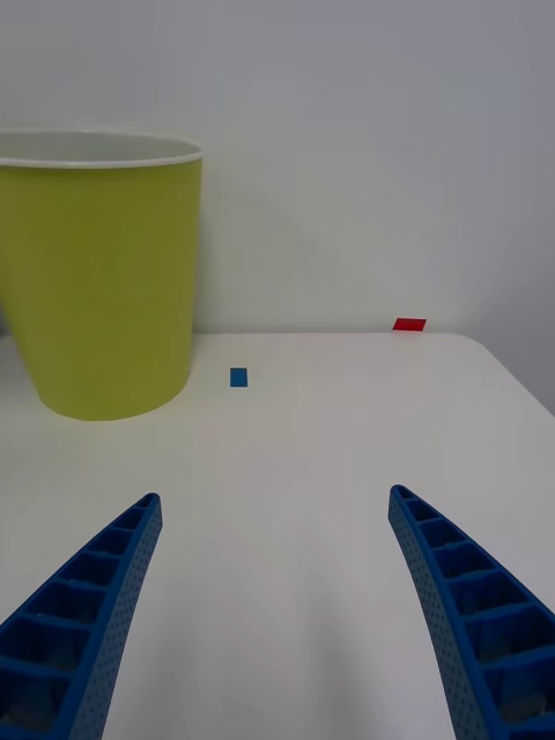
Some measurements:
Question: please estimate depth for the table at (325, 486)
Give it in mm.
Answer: About 379 mm.

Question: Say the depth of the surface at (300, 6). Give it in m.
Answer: About 0.404 m.

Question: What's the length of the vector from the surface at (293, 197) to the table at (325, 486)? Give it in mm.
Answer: About 316 mm.

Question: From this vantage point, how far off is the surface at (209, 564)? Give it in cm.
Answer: About 31.3 cm.

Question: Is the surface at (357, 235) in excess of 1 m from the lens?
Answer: No.

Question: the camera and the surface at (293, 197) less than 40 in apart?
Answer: Yes.

